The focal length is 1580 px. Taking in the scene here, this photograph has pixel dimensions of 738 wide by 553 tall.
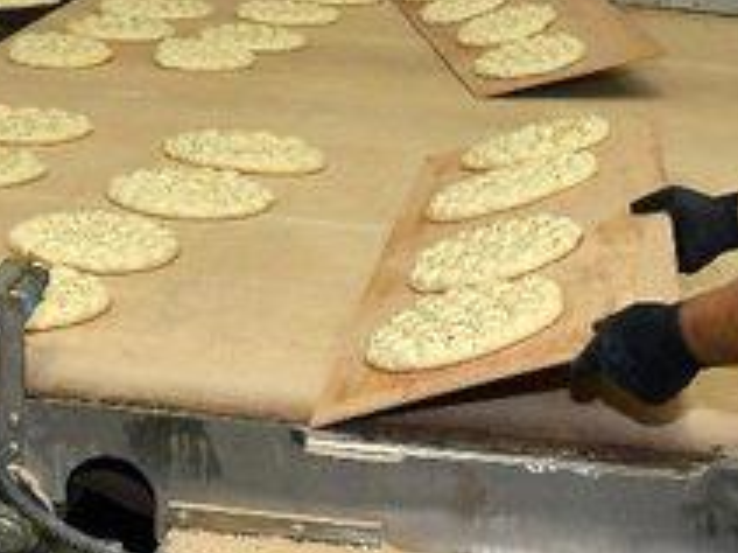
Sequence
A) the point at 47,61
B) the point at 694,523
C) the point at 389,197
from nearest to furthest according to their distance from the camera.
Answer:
the point at 694,523 < the point at 389,197 < the point at 47,61

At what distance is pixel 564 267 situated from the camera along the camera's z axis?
2.24 metres

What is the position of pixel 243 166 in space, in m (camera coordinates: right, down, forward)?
(-0.23, -0.21, 2.93)

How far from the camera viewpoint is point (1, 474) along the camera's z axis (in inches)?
74.0

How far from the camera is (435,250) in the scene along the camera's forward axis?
94.3 inches

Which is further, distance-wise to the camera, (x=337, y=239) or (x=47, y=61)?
(x=47, y=61)

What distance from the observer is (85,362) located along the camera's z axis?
2070 mm

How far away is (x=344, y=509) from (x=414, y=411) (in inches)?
5.6

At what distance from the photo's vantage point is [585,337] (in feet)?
6.13

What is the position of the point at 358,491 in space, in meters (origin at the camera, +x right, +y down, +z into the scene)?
(-0.01, 0.25, 1.90)

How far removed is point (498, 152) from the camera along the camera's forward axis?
9.35 ft

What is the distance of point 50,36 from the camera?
3.78m

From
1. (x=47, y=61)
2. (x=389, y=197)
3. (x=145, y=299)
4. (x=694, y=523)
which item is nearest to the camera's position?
(x=694, y=523)

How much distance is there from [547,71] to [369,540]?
1.74 m

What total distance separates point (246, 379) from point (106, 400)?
0.18 meters

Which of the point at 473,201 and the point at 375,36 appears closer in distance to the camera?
the point at 473,201

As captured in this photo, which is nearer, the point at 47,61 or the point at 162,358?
the point at 162,358

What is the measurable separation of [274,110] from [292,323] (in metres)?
1.19

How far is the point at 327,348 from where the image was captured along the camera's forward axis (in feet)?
7.00

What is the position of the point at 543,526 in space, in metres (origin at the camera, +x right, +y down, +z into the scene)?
(0.21, 0.29, 1.88)

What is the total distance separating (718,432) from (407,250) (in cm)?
71

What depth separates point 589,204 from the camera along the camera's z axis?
2.54 metres

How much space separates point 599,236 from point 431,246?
0.28 meters
